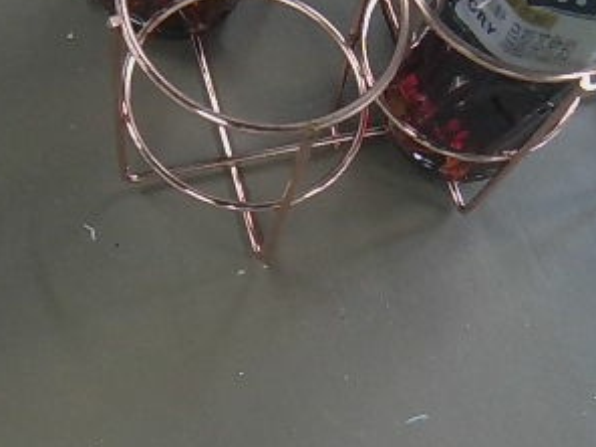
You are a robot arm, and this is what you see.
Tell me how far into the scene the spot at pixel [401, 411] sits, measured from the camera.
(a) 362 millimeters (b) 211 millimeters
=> (a) 362 millimeters
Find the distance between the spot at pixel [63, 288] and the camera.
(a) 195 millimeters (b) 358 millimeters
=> (b) 358 millimeters
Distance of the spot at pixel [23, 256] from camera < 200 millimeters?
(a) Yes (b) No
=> (b) No
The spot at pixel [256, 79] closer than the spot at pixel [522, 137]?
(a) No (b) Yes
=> (a) No
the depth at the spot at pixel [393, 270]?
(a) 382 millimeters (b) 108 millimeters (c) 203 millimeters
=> (a) 382 millimeters
